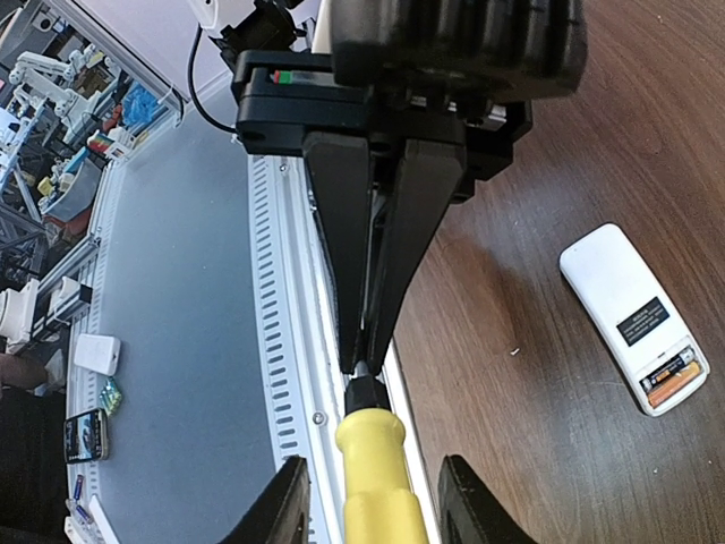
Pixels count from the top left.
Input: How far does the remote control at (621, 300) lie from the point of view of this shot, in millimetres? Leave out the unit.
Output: 217
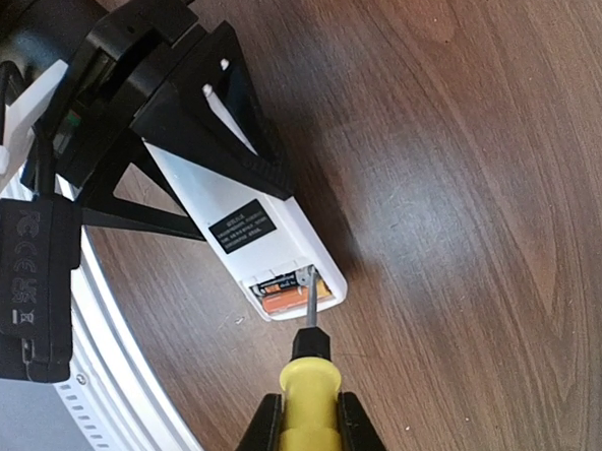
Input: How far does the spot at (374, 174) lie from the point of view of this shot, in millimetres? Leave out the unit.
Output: 186
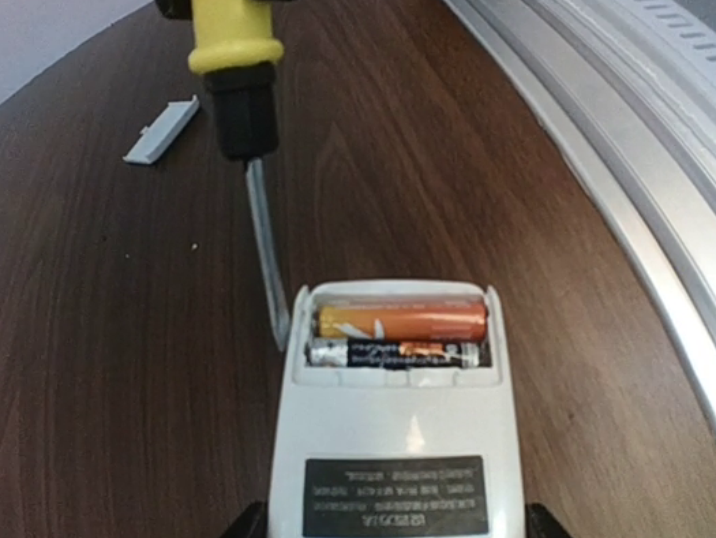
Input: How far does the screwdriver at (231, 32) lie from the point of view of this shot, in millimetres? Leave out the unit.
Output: 74
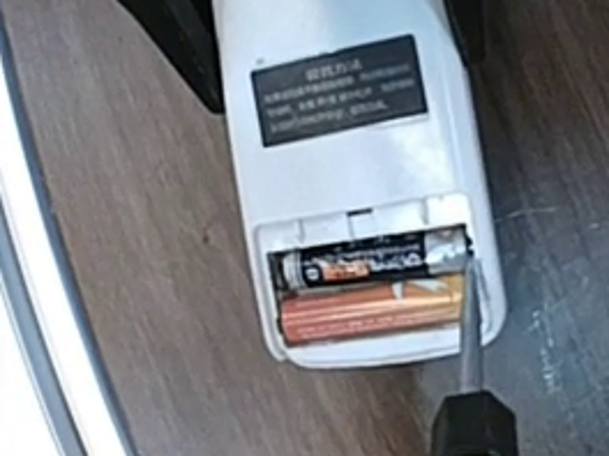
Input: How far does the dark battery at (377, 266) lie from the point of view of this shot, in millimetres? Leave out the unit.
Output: 163
